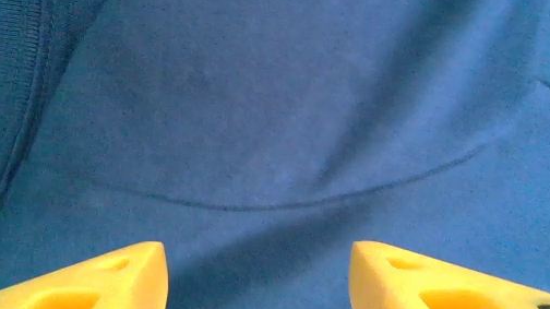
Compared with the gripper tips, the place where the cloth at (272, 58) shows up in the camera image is higher.
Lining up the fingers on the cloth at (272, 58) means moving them 1 centimeter right and 2 centimeters up.
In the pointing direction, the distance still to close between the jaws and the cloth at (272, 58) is 7 centimeters.
